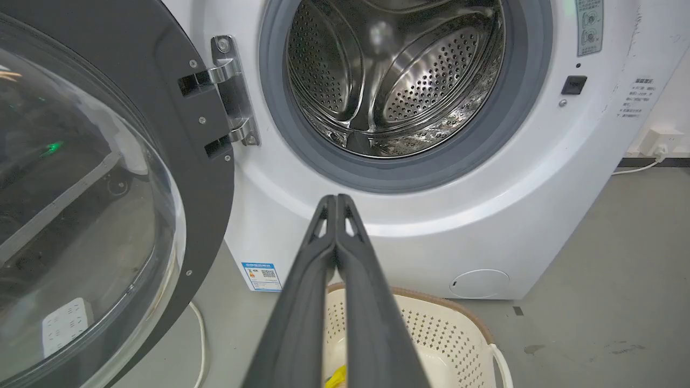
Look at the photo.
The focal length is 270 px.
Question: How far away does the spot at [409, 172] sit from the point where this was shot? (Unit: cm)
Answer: 42.1 cm

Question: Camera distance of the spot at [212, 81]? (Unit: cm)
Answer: 29.8 cm

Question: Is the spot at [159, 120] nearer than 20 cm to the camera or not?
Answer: no

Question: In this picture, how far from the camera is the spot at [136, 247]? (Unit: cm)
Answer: 28.8 cm

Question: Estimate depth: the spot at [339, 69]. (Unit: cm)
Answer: 40.0 cm

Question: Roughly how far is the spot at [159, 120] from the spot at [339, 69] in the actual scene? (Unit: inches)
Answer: 10.1 in

